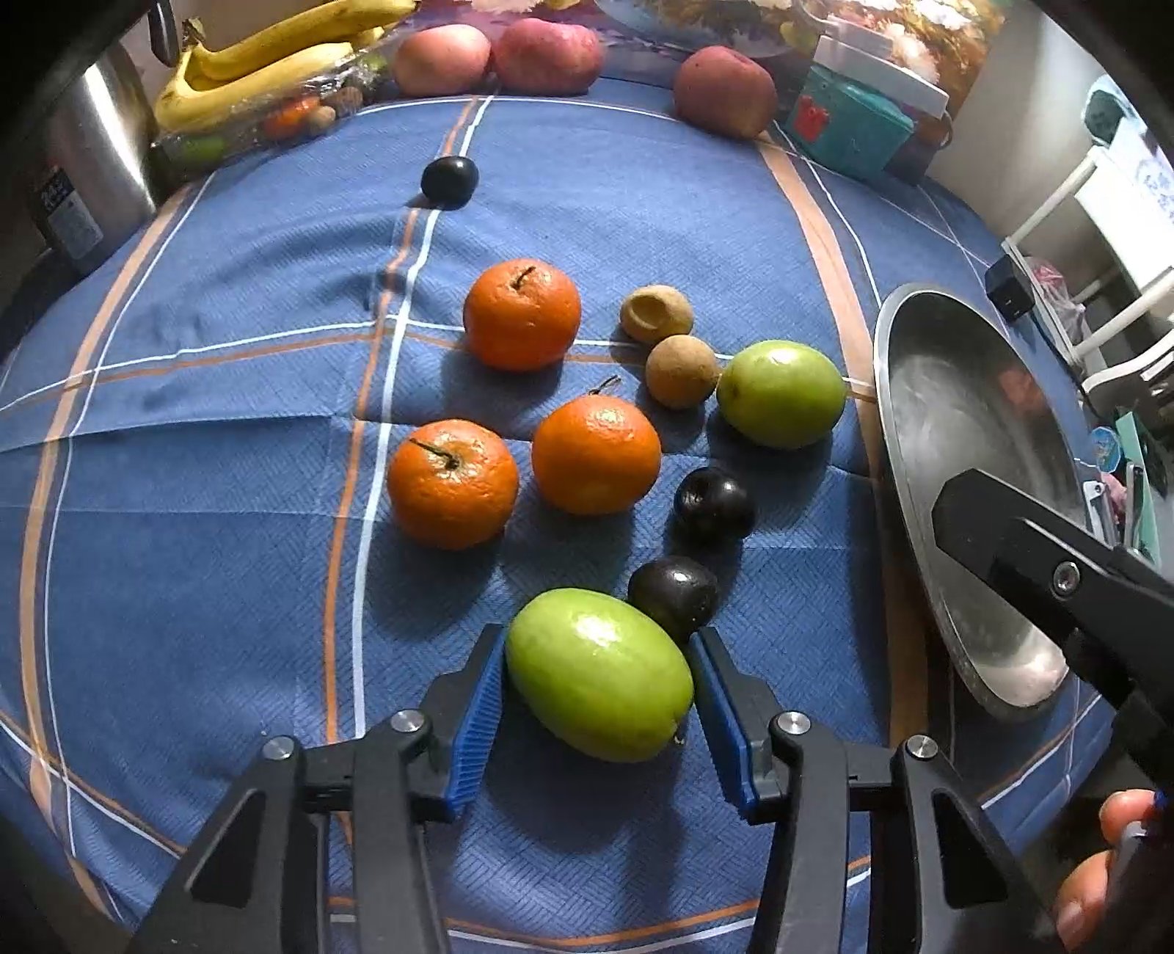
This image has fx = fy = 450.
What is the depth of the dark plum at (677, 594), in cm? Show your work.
Physical size ≈ 2.6 cm
Endpoints: (642, 564), (708, 620)
Size in pixels = sqrt((708 - 642)^2 + (620 - 564)^2) = 87 px
Distance from the camera = focal length * physical size / size in pixels = 450 * 2.6 / 87 = 13.4 cm
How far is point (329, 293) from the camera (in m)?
0.147
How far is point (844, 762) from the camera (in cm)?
6.1
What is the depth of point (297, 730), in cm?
10.8
